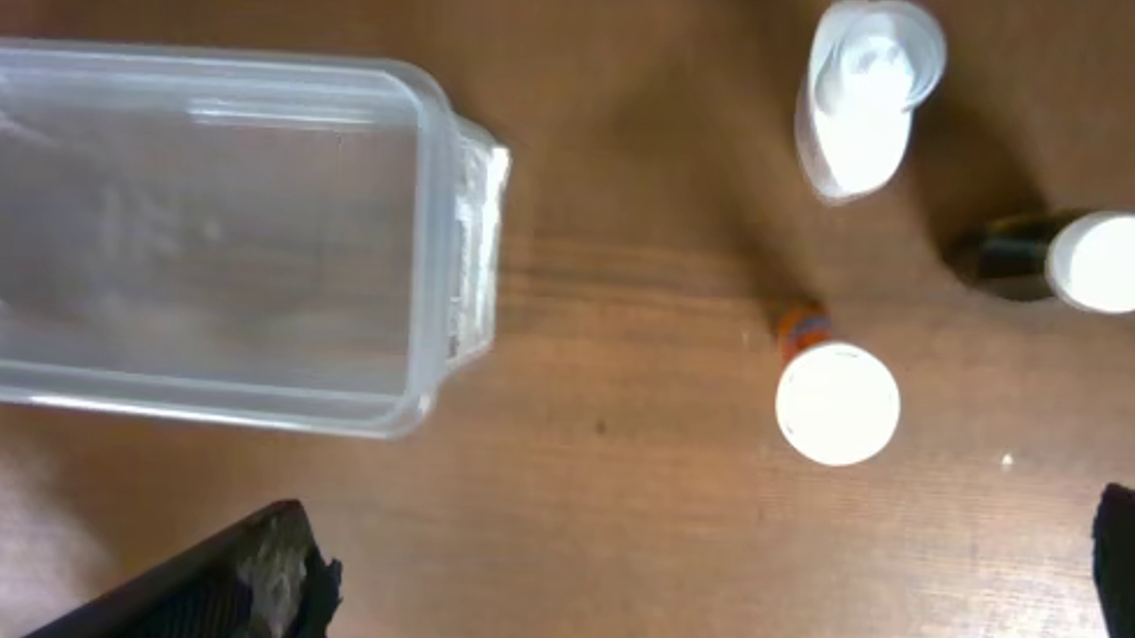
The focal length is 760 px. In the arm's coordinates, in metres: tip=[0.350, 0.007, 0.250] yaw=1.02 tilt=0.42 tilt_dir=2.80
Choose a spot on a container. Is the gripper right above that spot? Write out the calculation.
Container: pixel (221, 209)
Where the gripper would land: (727, 331)
Error right in the picture ≈ -0.254 m
Error up in the picture ≈ 0.055 m
Picture right, in the arm's axes = (cos(yaw), sin(yaw)) = (cos(1.02), sin(1.02)) = (0.523, 0.852)
Picture up, in the arm's axes = (-sin(yaw), cos(yaw)) = (-0.852, 0.523)
Move = error right × picture right + error up × picture up = -0.254 × (0.523, 0.852) + 0.055 × (-0.852, 0.523) = (-0.180, -0.188) m
Target = tip + move = (0.350, 0.007) + (-0.180, -0.188) = (0.170, -0.181) m
Length of the move = √((-0.180)² + (-0.188)²) = 0.260 m
Lined up (within 0.02 m)? 0.260 ≥ 0.02, so no
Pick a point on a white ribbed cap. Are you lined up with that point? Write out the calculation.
White ribbed cap: pixel (1112, 254)
Where the gripper would land: (727, 331)
Error right in the picture ≈ 0.118 m
Error up in the picture ≈ 0.037 m
Picture right, in the arm's axes = (cos(yaw), sin(yaw)) = (cos(1.02), sin(1.02)) = (0.523, 0.852)
Picture up, in the arm's axes = (-sin(yaw), cos(yaw)) = (-0.852, 0.523)
Move = error right × picture right + error up × picture up = 0.118 × (0.523, 0.852) + 0.037 × (-0.852, 0.523) = (0.030, 0.120) m
Target = tip + move = (0.350, 0.007) + (0.030, 0.120) = (0.380, 0.127) m
Length of the move = √(0.030² + 0.120²) = 0.124 m
Lined up (within 0.02 m)? 0.124 ≥ 0.02, so no
